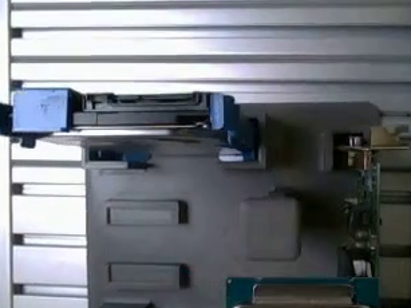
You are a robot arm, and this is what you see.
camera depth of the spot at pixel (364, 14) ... 37 cm
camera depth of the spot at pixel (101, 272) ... 40 cm
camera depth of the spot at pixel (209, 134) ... 25 cm
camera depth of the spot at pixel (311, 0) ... 38 cm
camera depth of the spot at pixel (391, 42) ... 37 cm
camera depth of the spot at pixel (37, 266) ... 42 cm
